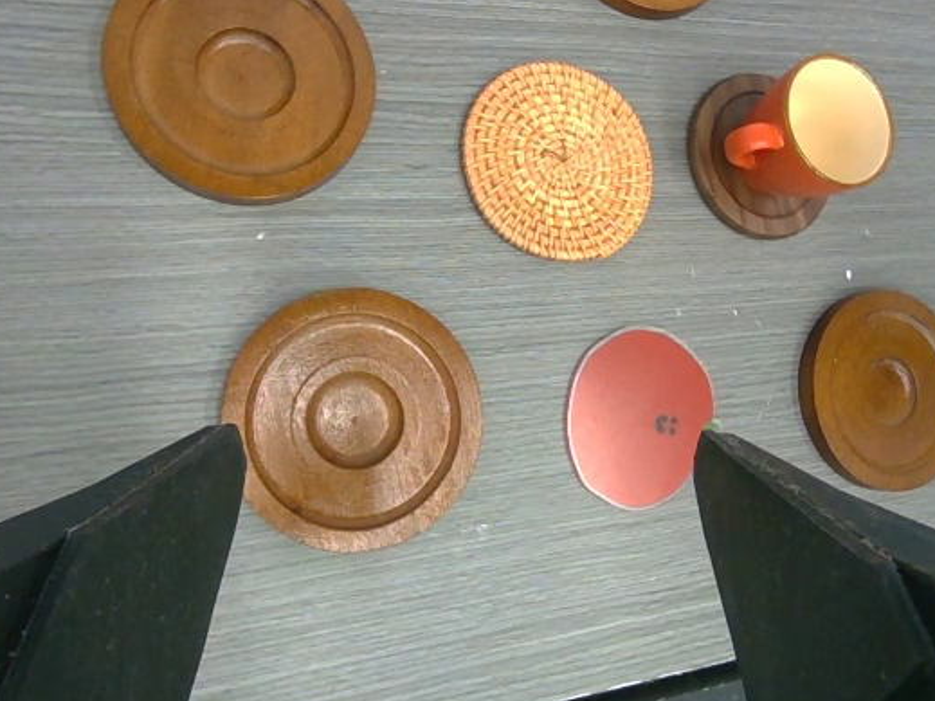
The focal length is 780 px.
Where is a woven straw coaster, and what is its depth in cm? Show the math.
Position in the image: (557, 150)
Endpoints: (557, 63), (557, 258)
Span in pixels = 258 − 63 = 195 px
Physical span ≈ 9.6 cm
Depth = focal length × physical span ÷ span in pixels = 780 × 9.6 ÷ 195 = 38.4 cm
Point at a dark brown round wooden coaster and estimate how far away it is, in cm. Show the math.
Position in the image: (240, 63)
Endpoints: (105, 73), (373, 73)
Span in pixels = 373 − 105 = 268 px
Physical span ≈ 10.8 cm
Depth = focal length × physical span ÷ span in pixels = 780 × 10.8 ÷ 268 = 31.4 cm
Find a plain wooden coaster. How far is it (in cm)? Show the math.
Position in the image: (881, 366)
Endpoints: (884, 291), (884, 489)
Span in pixels = 489 − 291 = 198 px
Physical span ≈ 10.7 cm
Depth = focal length × physical span ÷ span in pixels = 780 × 10.7 ÷ 198 = 42.2 cm
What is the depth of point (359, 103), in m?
0.34
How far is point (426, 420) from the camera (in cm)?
33.5
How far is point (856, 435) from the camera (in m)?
0.41
